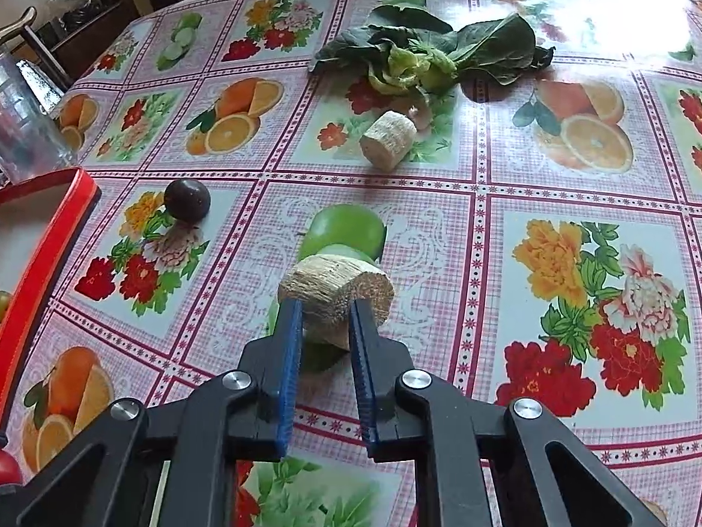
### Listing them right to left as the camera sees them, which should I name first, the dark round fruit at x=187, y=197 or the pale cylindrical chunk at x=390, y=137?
the pale cylindrical chunk

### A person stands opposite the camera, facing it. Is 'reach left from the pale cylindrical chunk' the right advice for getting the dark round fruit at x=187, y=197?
no

